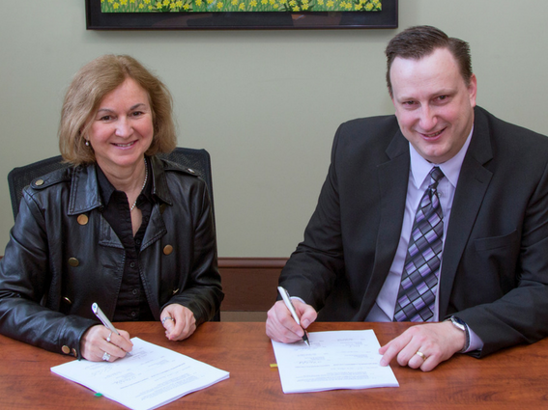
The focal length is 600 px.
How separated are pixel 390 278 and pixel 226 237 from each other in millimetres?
1758

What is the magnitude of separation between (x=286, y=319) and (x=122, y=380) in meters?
0.38

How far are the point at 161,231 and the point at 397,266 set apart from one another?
70 cm

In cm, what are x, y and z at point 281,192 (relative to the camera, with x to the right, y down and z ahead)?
(4, -7, 336)

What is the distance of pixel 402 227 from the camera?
5.77 feet

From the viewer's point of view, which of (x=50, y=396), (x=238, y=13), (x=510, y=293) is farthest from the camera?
(x=238, y=13)

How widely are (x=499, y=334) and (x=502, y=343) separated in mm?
22

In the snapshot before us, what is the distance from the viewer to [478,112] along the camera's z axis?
1.79 metres

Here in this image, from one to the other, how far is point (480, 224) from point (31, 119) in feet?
8.43

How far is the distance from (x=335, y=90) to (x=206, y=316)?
188cm

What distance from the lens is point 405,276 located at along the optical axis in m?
1.72

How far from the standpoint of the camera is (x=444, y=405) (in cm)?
109

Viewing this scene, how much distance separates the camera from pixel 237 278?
3.44m

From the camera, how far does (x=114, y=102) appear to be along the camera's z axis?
168cm

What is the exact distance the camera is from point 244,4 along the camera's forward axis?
3.06 m

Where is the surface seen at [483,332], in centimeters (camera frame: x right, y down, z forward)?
(46, 28, 131)

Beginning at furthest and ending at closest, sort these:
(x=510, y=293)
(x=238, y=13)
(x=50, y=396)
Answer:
1. (x=238, y=13)
2. (x=510, y=293)
3. (x=50, y=396)

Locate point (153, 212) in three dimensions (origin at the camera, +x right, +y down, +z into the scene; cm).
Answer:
(-35, 2, 175)

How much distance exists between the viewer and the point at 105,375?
4.02ft

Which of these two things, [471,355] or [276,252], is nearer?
[471,355]

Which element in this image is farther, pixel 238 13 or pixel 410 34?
pixel 238 13

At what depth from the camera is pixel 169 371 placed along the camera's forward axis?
48.8 inches

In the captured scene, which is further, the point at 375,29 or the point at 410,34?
the point at 375,29
